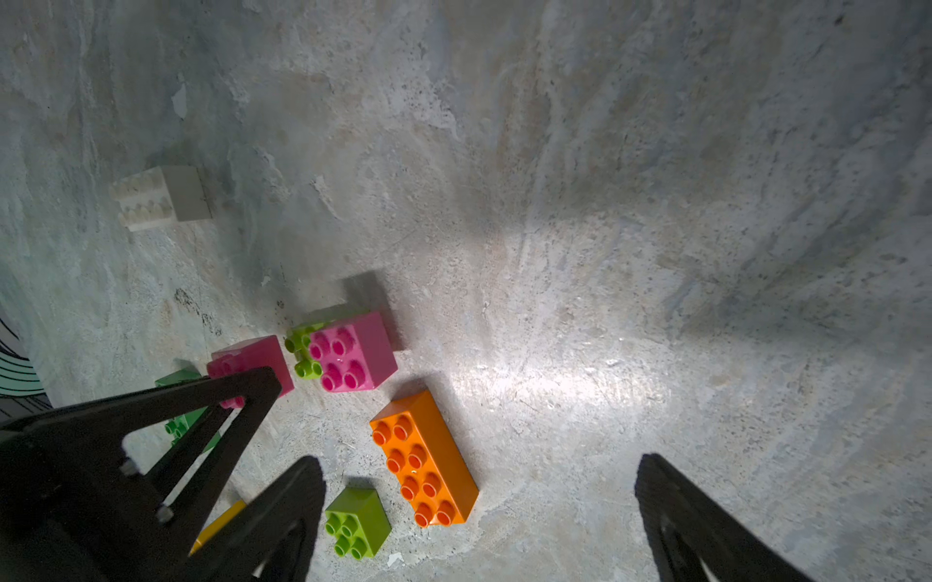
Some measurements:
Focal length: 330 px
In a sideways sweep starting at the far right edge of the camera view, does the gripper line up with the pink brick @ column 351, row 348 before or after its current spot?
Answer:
After
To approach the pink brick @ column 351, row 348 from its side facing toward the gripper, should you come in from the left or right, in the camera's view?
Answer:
Right
